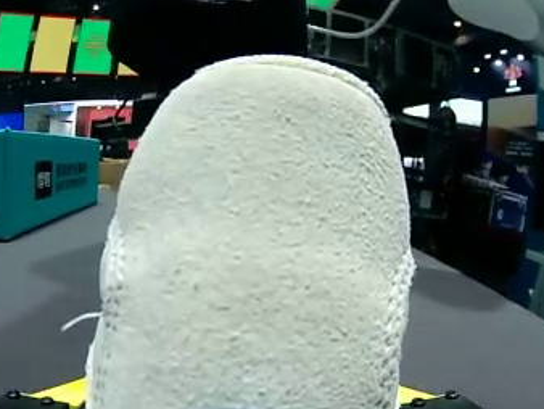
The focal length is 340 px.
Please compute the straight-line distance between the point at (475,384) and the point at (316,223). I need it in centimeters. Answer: They're about 18.8 cm apart.
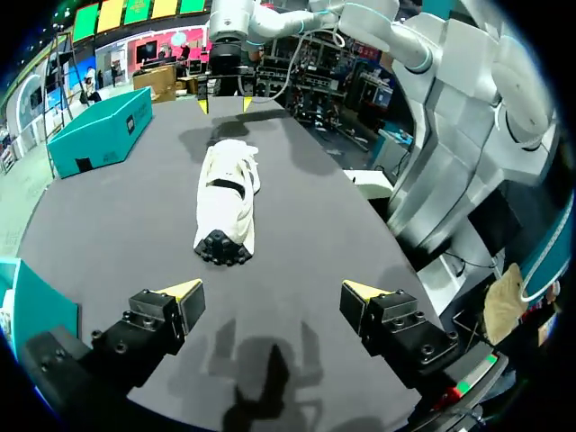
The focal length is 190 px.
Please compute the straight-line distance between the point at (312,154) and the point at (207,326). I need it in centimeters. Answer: They're about 50.5 cm apart.
